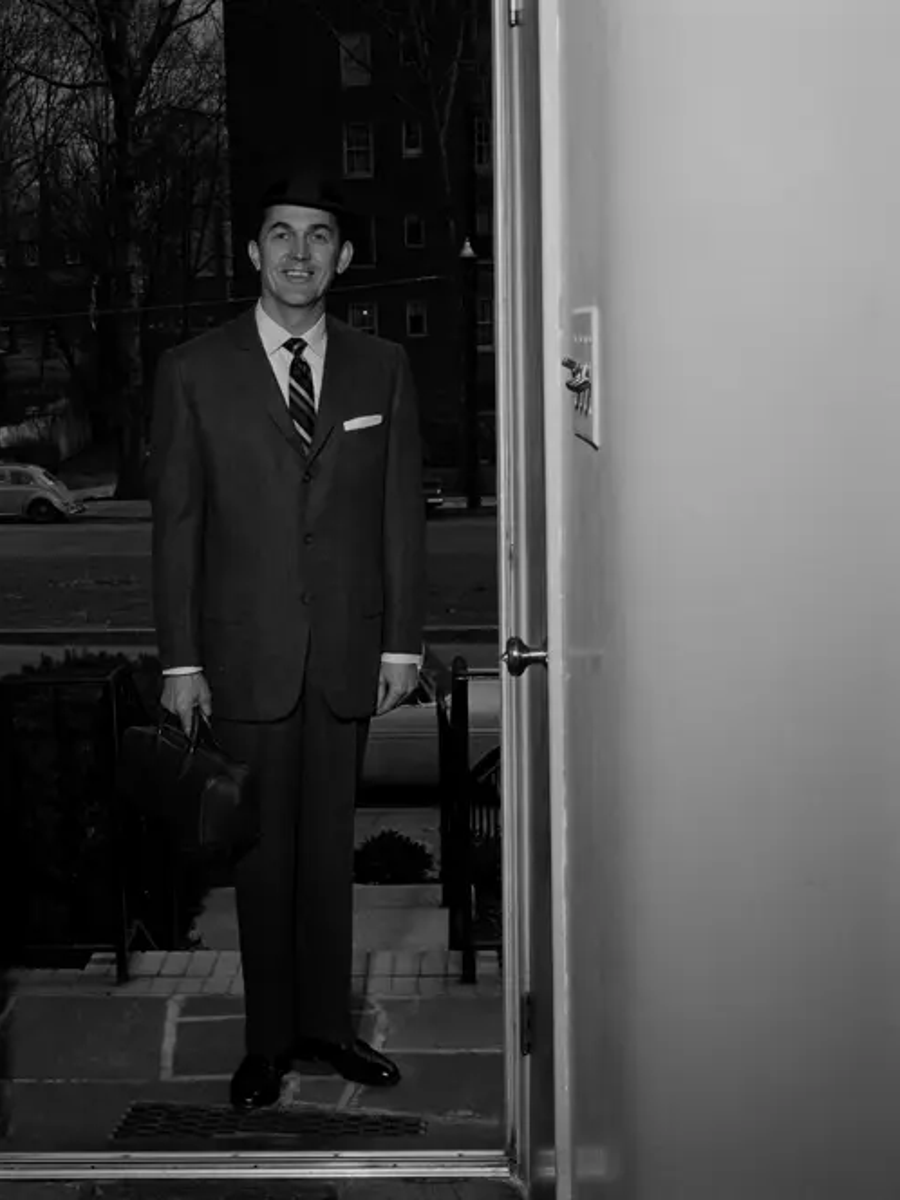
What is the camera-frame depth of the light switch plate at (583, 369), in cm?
225.8
